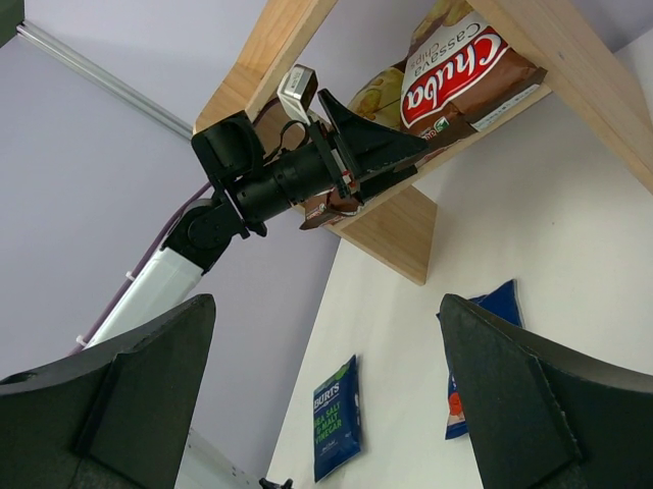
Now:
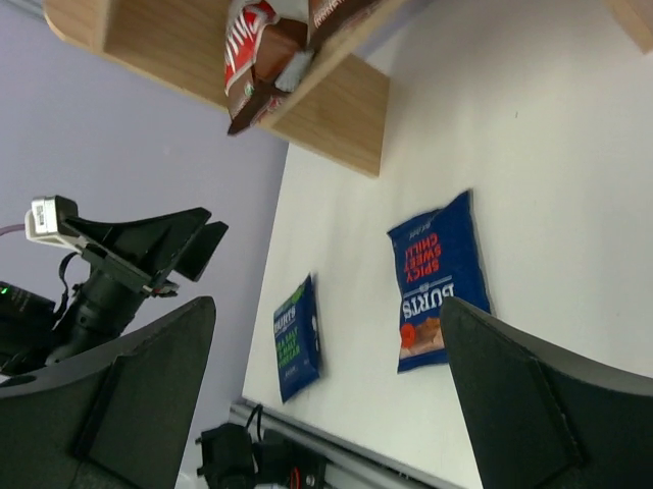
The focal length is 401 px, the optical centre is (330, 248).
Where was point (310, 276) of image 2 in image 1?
[355, 357]
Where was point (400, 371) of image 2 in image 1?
[448, 437]
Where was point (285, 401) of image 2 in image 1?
[317, 481]
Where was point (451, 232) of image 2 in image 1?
[499, 312]
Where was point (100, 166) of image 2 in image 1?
hidden
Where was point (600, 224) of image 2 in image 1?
[632, 305]
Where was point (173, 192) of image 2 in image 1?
[235, 270]
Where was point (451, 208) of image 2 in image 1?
[497, 293]
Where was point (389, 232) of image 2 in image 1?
[438, 315]
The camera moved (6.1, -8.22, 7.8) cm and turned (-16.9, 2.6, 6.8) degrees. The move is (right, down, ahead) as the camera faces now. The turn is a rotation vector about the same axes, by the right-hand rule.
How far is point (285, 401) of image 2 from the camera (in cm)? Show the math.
Match in image 1: (317, 481)
Lens distortion: small
Without the rotation = (317, 481) rotated by (16.9, -2.6, -6.8) degrees = (319, 344)
Shift in y = 344 − 401 = -57 px
Pixels from centre = 344 − 248 = 96 px
Depth = (focal length × move down − pixels from centre × move ahead) ÷ shift = (401 × (-8.22) − 96 × 7.8) ÷ (-57) = (-3296.22 − 748.8) ÷ (-57) = -4045.02 ÷ (-57) = 71.0 cm
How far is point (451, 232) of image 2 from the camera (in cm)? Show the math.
Match in image 1: (499, 312)
Lens distortion: small
Without the rotation = (499, 312) rotated by (16.9, -2.6, -6.8) degrees = (478, 174)
Shift in y = 174 − 232 = -58 px
Pixels from centre = 174 − 248 = -74 px
Depth = (focal length × move down − pixels from centre × move ahead) ÷ shift = (401 × (-8.22) − (-74) × 7.8) ÷ (-58) = (-3296.22 − (-577.2)) ÷ (-58) = -2719.02 ÷ (-58) = 46.9 cm
